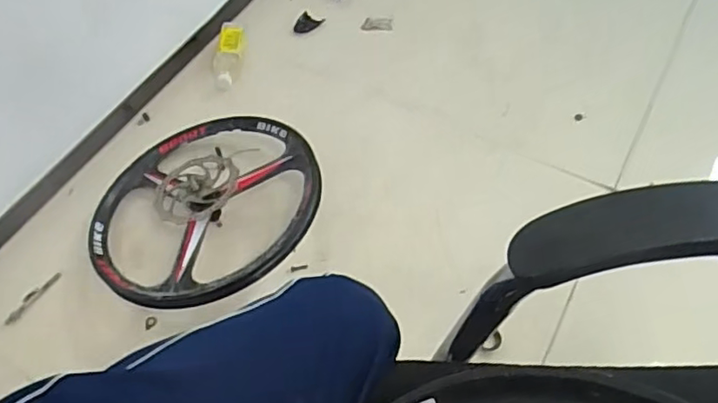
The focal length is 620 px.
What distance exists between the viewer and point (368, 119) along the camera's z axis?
1.254 metres

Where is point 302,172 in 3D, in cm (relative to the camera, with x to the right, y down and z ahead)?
(-10.1, -5.2, 109.8)

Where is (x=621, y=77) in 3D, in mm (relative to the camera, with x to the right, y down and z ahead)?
(548, -259, 1292)

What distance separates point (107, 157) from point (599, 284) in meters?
0.975

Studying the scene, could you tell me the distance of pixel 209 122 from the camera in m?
1.214

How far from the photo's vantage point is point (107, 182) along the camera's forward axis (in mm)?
1149

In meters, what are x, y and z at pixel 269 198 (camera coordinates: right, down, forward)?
(-0.176, -0.006, 1.221)

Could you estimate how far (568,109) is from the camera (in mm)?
1270

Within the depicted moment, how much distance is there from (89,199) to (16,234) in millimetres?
140

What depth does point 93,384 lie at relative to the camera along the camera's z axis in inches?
17.36

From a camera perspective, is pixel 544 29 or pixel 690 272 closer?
pixel 690 272

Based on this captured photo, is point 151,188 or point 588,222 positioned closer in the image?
point 588,222

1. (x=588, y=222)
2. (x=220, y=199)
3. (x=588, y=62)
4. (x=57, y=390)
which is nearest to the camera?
(x=588, y=222)

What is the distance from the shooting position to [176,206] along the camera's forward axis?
1072 mm

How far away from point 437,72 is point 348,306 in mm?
821

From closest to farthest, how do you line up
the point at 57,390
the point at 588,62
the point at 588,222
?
the point at 588,222, the point at 57,390, the point at 588,62

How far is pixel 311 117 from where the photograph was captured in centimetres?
129.8

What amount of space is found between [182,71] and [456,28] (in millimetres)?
607

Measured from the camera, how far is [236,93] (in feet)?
4.353

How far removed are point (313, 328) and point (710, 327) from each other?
2.834ft

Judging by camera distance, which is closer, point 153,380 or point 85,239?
point 153,380

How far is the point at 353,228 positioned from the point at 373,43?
0.480 m

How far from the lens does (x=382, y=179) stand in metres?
1.234
